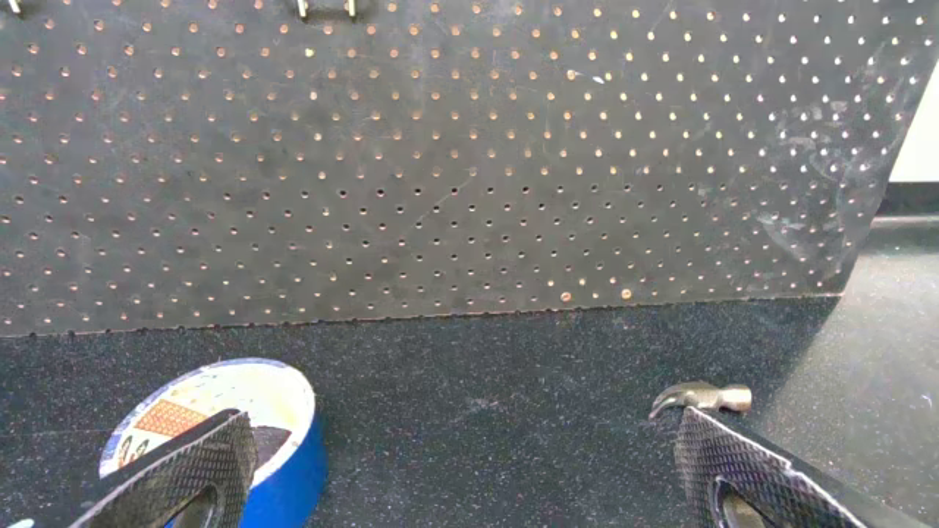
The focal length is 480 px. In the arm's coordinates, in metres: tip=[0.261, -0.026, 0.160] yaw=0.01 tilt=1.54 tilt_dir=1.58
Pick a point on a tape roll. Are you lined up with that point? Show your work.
Tape roll: pixel (282, 401)
Where the gripper would land if lowered vertically: below the picture
Gap right in the picture ~ -0.103 m
Gap up in the picture ~ 0.125 m
Picture right, in the arm's axes = (cos(yaw), sin(yaw)) = (cos(0.01), sin(0.01)) = (1.000, 0.010)
Picture up, in the arm's axes = (-sin(yaw), cos(yaw)) = (-0.010, 1.000)
Move = gap right * picture right + gap up * picture up = -0.103 * (1.000, 0.010) + 0.125 * (-0.010, 1.000) = (-0.104, 0.124) m
New position = tip + move = (0.261, -0.026) + (-0.104, 0.124) = (0.157, 0.098) m
Distance to move = sqrt((-0.104)**2 + 0.124**2) = 0.162 m
Lined up (within 0.02 m)? 0.162 >= 0.02, so no
